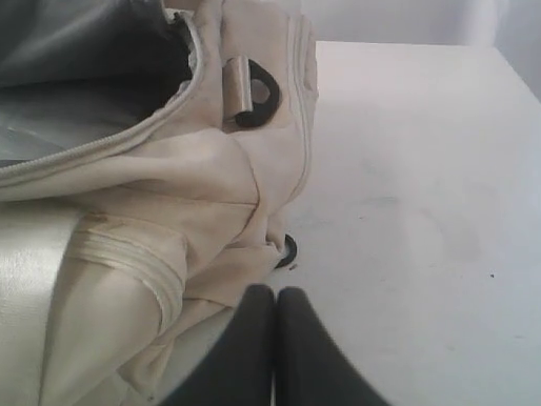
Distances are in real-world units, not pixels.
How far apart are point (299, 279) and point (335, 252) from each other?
0.122ft

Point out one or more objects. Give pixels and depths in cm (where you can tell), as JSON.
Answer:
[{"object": "black ring", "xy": [257, 100]}, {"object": "bag", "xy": [152, 222], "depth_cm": 22.4}]

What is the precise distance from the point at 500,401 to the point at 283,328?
232mm

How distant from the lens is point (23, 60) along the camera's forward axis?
13.66 inches

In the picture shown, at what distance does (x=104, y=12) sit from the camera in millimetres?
302

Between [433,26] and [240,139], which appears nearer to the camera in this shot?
[240,139]

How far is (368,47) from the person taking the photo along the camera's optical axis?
69.2cm

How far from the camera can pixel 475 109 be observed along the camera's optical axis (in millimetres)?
550

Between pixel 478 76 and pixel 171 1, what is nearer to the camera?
pixel 171 1

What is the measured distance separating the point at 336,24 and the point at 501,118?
31.8 cm

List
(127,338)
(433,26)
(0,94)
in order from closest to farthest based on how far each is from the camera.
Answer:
(127,338), (0,94), (433,26)

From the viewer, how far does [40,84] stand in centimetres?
38.5

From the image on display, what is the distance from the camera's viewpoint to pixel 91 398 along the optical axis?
239mm

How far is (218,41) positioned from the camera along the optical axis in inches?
12.24

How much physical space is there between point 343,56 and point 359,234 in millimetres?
354

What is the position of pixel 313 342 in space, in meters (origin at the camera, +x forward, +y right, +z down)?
(0.091, 0.007, 0.024)

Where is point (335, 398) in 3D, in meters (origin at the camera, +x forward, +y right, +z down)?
(0.075, 0.009, 0.028)

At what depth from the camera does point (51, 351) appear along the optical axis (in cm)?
20.6
